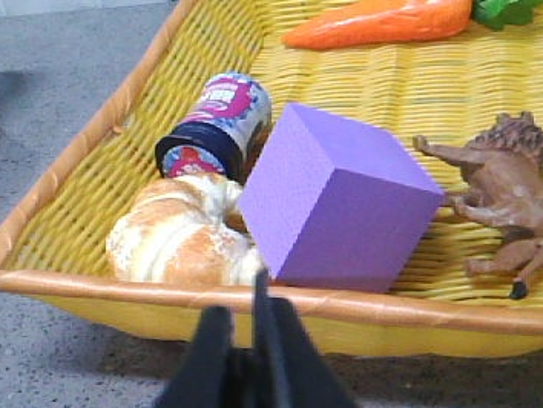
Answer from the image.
- Let me know the depth of the spot at pixel (252, 100). A rough figure will do.
- approximately 45 cm
- Give the depth of the spot at pixel (293, 270) relative to the camera. A rough figure will do.
- approximately 32 cm
- I wonder if the spot at pixel (8, 95) is further away from the camera than the spot at pixel (421, 98). Return a boolean.
- true
- Is the distance from the camera to the spot at pixel (148, 29) smaller than the distance from the camera to the spot at pixel (86, 259)? Return a boolean.
- false
